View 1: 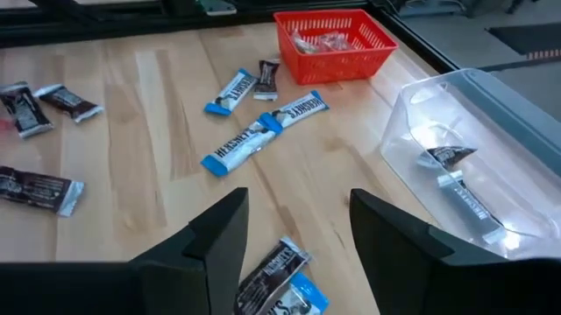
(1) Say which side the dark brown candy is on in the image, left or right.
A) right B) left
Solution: B) left
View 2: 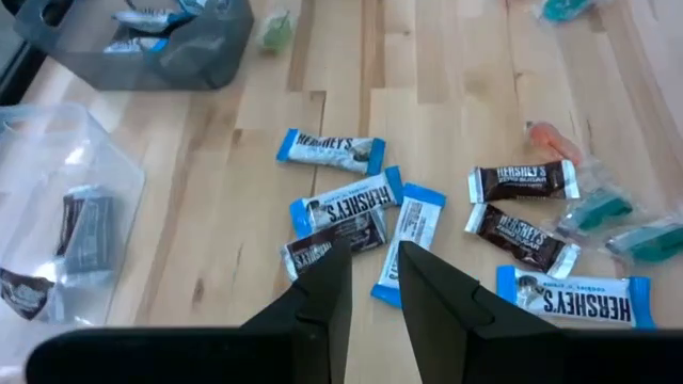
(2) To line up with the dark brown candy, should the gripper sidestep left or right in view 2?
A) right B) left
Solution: A) right
